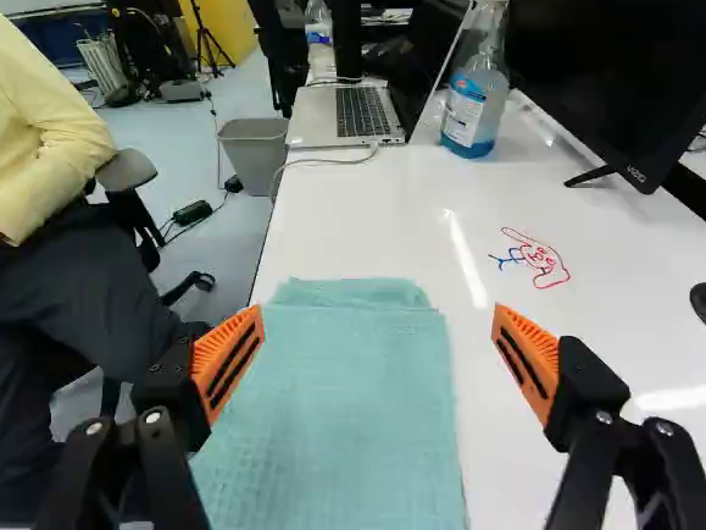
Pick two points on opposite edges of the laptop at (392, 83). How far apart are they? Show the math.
True span ≈ 29.0 cm
Edges: (311, 148), (458, 31)
Span in pixels = √((458 − 311)² + (148 − 31)²) = 188 px
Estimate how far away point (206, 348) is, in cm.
13.4
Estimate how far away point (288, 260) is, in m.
0.336
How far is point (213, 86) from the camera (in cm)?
320.6
